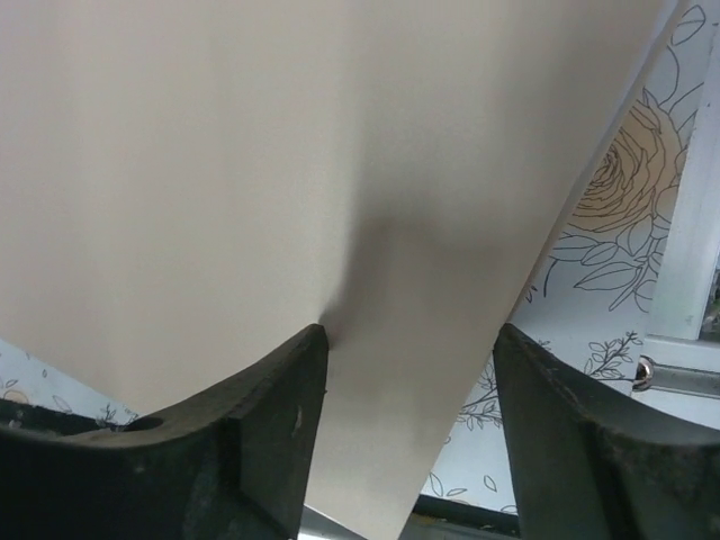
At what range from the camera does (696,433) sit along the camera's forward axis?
0.201 ft

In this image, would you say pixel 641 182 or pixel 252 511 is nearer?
pixel 252 511

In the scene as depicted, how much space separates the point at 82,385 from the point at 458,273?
17.1cm

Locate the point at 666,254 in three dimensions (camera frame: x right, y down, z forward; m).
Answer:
(0.099, -0.005, 0.147)

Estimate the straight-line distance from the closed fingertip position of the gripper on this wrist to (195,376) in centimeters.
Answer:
7.7

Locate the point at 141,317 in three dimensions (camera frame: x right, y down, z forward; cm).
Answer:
(-7.4, 1.6, 17.5)

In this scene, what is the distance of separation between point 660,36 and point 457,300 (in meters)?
0.085

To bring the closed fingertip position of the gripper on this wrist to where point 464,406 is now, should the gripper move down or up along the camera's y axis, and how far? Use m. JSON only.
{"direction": "down", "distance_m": 0.027}

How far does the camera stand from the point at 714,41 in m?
0.118

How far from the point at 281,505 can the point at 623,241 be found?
0.375 feet

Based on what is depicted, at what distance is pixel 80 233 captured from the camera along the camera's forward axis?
0.175 metres

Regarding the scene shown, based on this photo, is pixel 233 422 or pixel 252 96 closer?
pixel 233 422

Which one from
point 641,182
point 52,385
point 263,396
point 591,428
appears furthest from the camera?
point 52,385

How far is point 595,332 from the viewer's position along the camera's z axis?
5.66 inches

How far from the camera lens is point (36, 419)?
24.1 centimetres

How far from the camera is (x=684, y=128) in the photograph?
0.404ft

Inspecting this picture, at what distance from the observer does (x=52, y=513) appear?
0.147ft

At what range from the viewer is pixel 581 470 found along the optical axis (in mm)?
69

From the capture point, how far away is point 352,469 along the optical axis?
6.35 inches

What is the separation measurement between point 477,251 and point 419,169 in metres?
0.028

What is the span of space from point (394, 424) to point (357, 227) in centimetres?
6.4

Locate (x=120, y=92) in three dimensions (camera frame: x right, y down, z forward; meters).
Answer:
(-0.072, -0.054, 0.156)

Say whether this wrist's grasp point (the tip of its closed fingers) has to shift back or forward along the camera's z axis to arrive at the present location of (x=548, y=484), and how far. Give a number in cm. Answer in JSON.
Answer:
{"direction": "back", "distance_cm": 6.3}

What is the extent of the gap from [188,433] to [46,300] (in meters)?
0.150

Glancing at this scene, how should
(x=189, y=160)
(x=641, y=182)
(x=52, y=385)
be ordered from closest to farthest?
(x=641, y=182) → (x=189, y=160) → (x=52, y=385)

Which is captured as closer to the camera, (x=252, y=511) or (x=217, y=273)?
(x=252, y=511)

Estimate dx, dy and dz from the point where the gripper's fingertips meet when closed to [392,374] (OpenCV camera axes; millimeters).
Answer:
(-5, 12, 1)
